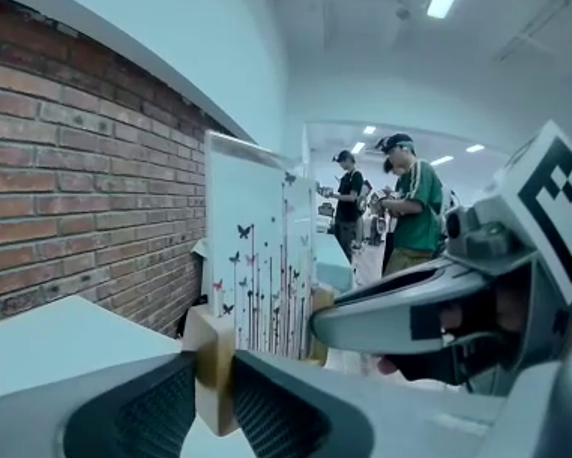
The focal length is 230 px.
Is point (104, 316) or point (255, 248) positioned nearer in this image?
point (255, 248)

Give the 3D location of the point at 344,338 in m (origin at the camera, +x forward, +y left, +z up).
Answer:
(0.130, -0.037, -0.064)

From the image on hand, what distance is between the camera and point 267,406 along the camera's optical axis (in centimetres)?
7.9

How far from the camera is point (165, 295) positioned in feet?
2.98

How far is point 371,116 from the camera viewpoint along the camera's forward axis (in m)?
2.68

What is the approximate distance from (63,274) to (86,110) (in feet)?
1.51

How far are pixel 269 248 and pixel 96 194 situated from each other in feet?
2.14

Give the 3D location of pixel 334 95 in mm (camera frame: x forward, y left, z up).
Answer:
(2684, -655, 1633)

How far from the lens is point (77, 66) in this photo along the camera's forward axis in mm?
355

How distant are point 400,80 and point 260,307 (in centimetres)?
343.1

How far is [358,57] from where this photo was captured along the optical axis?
8.492 ft

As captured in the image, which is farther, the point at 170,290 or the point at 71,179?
the point at 170,290

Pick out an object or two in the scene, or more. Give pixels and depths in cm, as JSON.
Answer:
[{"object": "panel", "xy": [258, 256], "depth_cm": 12.0}]

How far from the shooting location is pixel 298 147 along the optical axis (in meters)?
2.82

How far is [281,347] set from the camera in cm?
12.8

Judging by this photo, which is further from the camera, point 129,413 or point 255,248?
point 255,248

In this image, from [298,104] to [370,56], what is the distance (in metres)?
1.15

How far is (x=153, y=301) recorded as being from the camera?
32.40 inches
